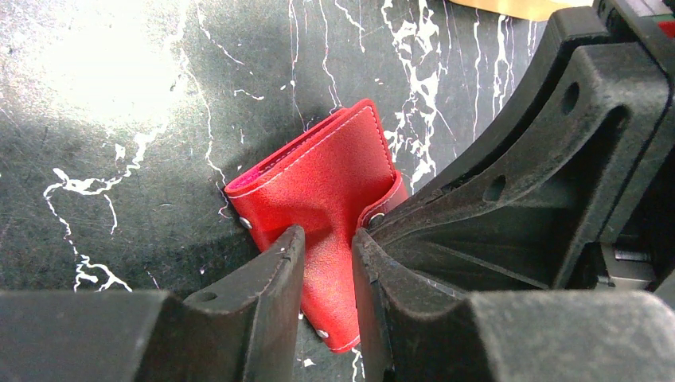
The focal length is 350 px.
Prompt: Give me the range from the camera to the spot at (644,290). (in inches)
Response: ~3.6 in

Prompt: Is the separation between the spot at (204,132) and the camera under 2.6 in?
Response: nope

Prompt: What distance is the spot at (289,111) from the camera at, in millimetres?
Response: ~153 mm

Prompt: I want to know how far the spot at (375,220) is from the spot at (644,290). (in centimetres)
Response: ~9.9 cm

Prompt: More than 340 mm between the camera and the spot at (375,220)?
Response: nope

